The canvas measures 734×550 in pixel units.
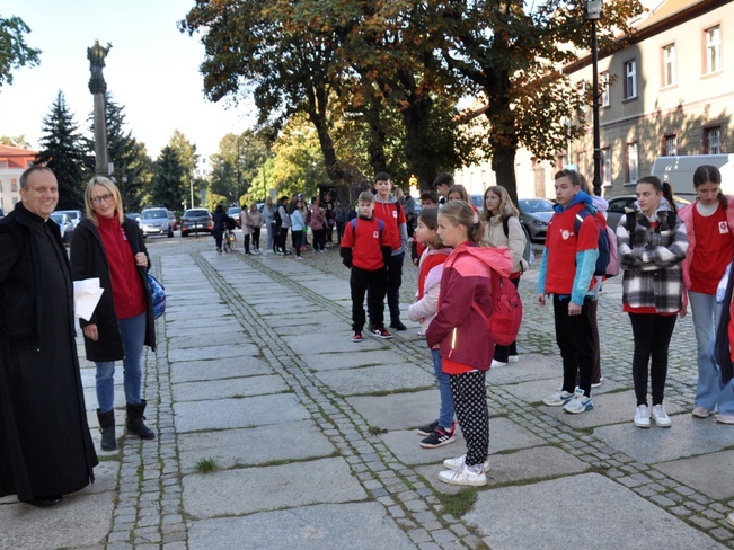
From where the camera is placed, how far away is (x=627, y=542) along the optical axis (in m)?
3.72

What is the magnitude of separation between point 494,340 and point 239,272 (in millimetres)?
15095

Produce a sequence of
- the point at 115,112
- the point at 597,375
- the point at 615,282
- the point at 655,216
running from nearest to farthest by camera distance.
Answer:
the point at 655,216 → the point at 597,375 → the point at 615,282 → the point at 115,112

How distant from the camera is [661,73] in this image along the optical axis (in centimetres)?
3242

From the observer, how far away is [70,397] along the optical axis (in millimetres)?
4541

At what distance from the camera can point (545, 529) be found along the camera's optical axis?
3908 millimetres

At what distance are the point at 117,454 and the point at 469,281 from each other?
2.67 metres

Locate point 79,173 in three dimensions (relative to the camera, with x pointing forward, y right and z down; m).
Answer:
(65.50, -23.13, -8.21)

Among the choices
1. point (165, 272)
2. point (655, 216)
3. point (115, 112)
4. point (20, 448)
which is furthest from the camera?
point (115, 112)

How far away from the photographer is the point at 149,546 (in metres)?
3.90

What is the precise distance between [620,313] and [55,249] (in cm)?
815

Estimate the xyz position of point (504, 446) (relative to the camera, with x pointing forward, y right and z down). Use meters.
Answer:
(5.25, 0.90, 1.12)

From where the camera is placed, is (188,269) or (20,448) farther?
(188,269)

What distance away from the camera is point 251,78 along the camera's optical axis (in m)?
29.0

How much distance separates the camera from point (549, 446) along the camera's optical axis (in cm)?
521

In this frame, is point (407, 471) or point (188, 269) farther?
point (188, 269)

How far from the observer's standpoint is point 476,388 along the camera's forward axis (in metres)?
4.52

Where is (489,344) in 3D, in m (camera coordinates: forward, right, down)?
(4.49, 0.69, 0.39)

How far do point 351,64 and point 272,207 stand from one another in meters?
7.31

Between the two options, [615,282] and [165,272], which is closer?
[615,282]

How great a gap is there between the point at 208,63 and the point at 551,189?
2277cm

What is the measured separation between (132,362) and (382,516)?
2371 millimetres

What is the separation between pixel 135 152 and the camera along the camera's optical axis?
76969mm
